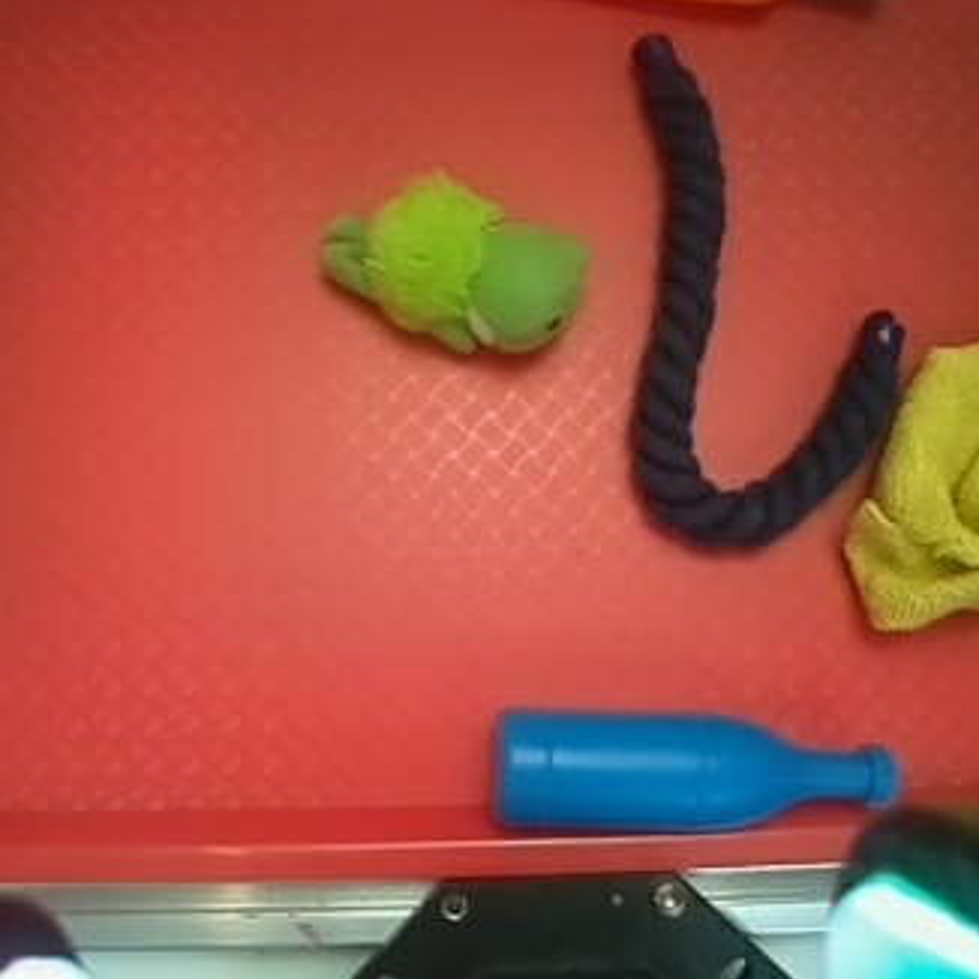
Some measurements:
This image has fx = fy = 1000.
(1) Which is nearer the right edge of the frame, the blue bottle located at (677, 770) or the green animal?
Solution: the blue bottle
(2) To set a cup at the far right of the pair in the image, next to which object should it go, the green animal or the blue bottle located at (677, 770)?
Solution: the blue bottle
